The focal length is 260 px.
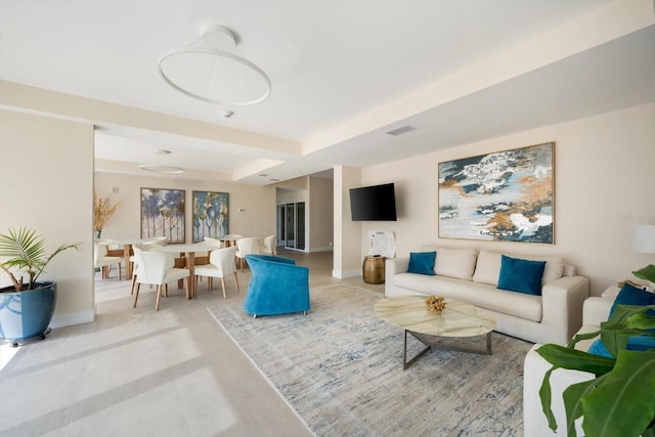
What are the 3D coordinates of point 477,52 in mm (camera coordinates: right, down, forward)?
(1234, -1365, 2176)

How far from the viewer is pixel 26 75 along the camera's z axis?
8.36 ft

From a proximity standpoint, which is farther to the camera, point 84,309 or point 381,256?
point 381,256

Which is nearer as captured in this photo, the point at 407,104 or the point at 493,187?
the point at 407,104

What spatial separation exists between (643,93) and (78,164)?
6011 mm

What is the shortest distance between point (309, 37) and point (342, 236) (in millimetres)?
4090

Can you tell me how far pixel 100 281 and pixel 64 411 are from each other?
14.7 feet

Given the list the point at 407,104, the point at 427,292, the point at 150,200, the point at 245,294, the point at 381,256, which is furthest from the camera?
the point at 150,200

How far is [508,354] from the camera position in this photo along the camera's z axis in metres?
2.52

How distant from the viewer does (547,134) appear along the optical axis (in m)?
3.36

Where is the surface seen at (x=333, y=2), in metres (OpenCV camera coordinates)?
(0.04, -1.39, 1.70)

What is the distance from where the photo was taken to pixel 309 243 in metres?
9.84

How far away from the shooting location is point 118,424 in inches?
66.4

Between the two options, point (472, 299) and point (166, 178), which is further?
point (166, 178)

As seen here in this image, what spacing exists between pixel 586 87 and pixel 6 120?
578 cm

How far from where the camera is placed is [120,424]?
5.54 feet

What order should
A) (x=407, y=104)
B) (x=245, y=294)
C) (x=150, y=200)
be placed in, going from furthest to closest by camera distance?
(x=150, y=200) → (x=245, y=294) → (x=407, y=104)

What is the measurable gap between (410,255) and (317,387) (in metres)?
2.70

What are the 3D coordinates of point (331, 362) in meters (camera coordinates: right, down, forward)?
(0.03, 1.31, 2.39)

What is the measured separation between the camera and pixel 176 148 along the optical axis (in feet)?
16.4

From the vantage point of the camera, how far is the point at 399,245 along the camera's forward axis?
529 cm

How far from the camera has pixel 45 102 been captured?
2.82 m

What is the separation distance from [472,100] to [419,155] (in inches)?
90.2
